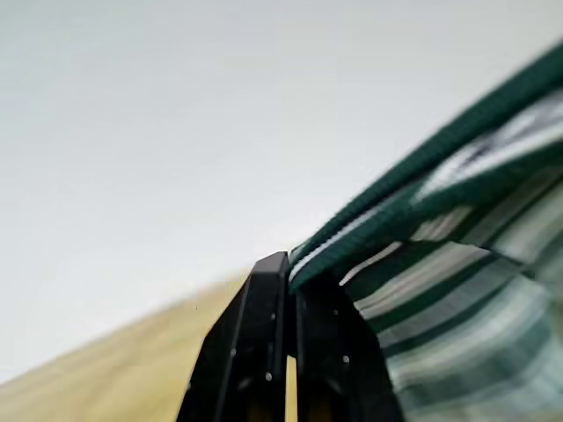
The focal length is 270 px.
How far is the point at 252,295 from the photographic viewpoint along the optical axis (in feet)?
0.22

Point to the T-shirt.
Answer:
(457, 255)
